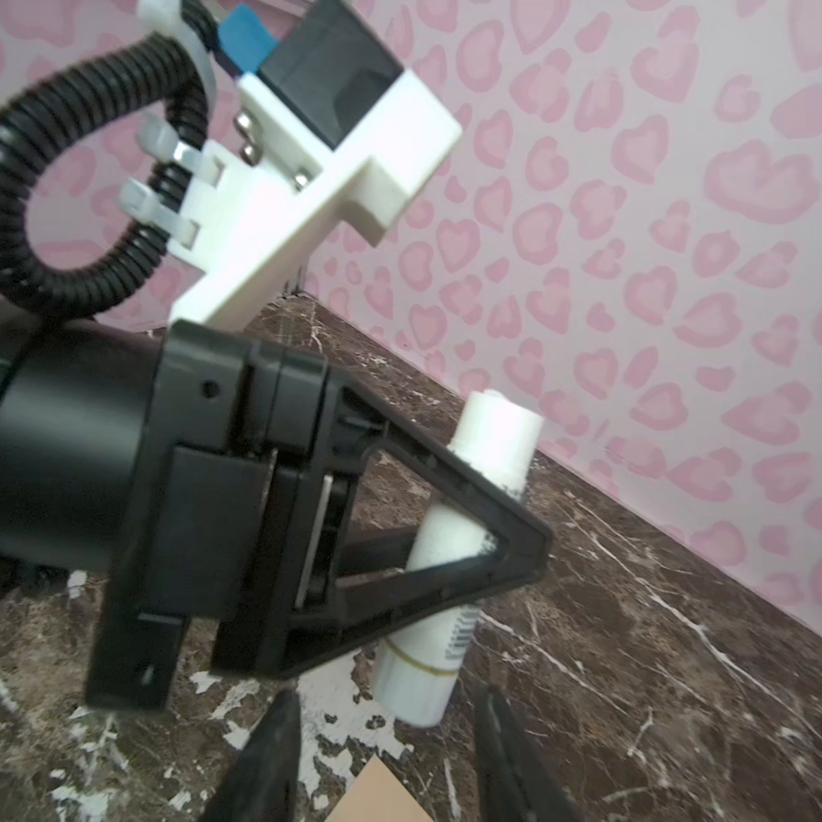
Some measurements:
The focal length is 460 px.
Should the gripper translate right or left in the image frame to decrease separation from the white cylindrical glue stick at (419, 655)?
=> right
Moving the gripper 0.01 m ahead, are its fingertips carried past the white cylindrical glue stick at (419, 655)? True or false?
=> false
